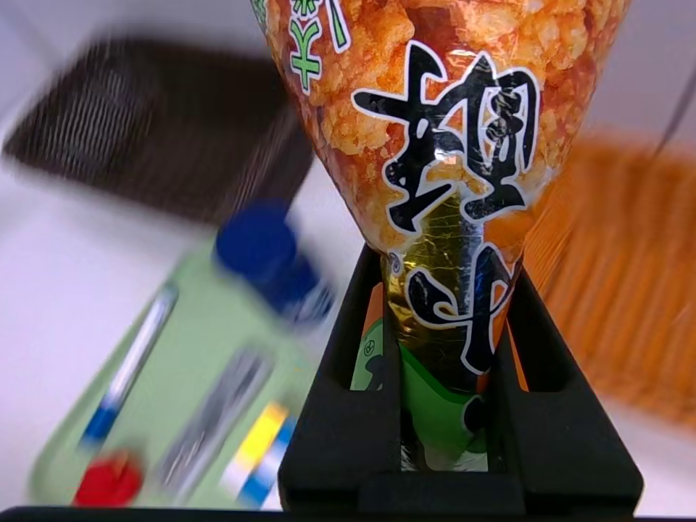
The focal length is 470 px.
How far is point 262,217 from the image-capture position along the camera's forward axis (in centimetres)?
27.4

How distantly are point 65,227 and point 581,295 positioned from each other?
1.835 ft

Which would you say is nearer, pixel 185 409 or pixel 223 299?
pixel 185 409

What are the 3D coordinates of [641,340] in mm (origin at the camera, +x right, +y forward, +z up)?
(231, 348, -62)

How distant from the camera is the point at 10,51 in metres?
0.664

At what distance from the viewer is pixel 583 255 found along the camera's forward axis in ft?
1.288

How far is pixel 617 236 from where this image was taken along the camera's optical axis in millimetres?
383

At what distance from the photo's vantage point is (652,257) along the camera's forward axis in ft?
1.229

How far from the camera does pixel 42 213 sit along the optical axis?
0.594 metres

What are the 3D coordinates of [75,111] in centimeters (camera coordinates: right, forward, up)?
(-29.8, 54.6, 16.4)

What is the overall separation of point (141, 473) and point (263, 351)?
0.432 feet

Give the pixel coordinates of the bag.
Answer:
(445,182)

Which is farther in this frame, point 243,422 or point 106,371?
point 106,371

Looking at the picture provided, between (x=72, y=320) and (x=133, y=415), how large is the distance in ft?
0.448

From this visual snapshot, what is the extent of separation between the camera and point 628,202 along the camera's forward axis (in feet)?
1.168

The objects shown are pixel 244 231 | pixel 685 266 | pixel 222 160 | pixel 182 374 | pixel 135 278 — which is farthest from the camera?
pixel 222 160

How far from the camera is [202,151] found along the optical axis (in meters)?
0.581

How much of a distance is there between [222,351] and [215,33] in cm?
31.4
